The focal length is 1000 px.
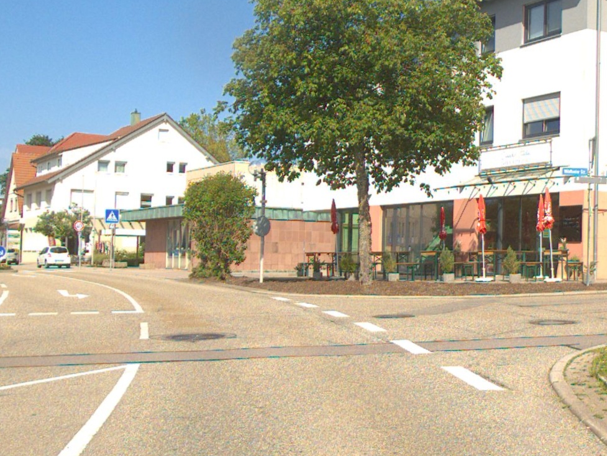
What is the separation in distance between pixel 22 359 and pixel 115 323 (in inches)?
205

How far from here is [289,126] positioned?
25767 mm

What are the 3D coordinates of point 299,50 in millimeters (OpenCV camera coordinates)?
(-92, -4316, 25641)

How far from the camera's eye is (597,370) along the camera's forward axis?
422 inches

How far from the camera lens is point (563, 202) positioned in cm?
2921

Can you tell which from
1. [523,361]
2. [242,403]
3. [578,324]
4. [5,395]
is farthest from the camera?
[578,324]

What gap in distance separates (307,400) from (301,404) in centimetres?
15

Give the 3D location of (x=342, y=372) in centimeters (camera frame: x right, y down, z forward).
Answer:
(45, 156, 1136)

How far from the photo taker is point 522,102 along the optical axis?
3122cm

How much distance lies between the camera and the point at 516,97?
31406mm

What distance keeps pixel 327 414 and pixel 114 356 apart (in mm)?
5586

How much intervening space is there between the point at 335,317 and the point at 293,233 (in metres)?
37.4

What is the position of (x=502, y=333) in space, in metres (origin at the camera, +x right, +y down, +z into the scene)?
(3.09, 1.55, 15.37)

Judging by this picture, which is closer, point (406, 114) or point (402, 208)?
point (406, 114)

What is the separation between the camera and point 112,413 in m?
8.95

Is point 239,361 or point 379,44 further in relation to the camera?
point 379,44

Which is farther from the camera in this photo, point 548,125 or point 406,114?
point 548,125

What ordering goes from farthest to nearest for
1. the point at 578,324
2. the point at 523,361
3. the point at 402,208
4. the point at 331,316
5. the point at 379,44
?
the point at 402,208, the point at 379,44, the point at 331,316, the point at 578,324, the point at 523,361

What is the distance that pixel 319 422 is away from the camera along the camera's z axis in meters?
8.23

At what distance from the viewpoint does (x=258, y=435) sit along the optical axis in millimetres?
7868

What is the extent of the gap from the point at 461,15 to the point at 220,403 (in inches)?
789

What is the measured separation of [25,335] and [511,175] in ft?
61.7

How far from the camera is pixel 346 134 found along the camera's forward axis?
25324 mm
